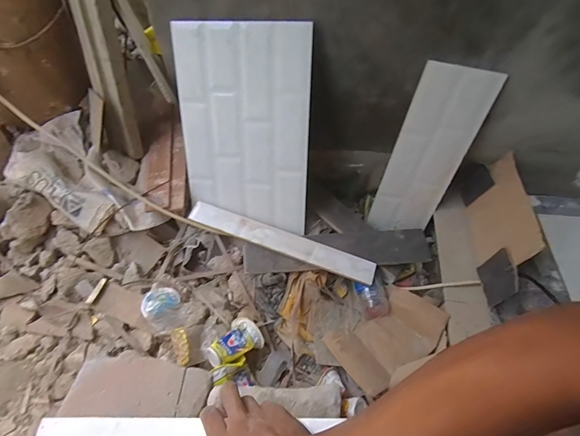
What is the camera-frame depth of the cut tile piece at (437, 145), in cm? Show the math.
Opposite edges: (467, 66), (403, 228)
Physical span parallel to the image plane ≈ 36.0 cm
Span in the image = √((467 - 403)² + (228 - 66)²) = 174 px
Focal length ≈ 330 px
Depth = focal length · physical span / span in the image = 330 · 36.0 / 174 = 68.3 cm
